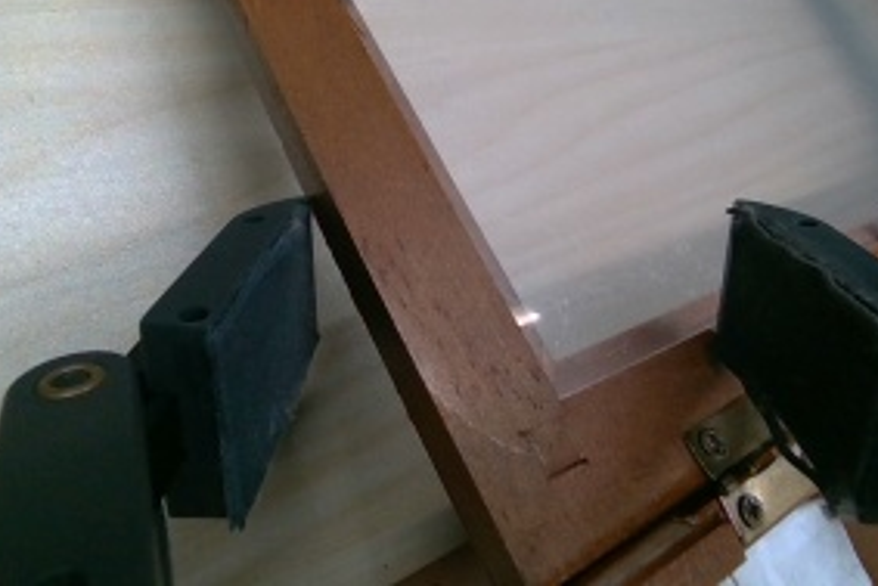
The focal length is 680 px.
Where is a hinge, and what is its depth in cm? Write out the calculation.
Pixel: (761, 482)
Endpoints: (714, 417), (781, 517)
Size in pixels = √((781 - 714)² + (517 - 417)²) = 120 px
Actual size ≈ 1.6 cm
Depth = focal length × actual size / size in pixels = 680 × 1.6 / 120 = 9.1 cm
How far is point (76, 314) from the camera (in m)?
0.11
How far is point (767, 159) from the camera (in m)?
0.21
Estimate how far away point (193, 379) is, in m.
0.06
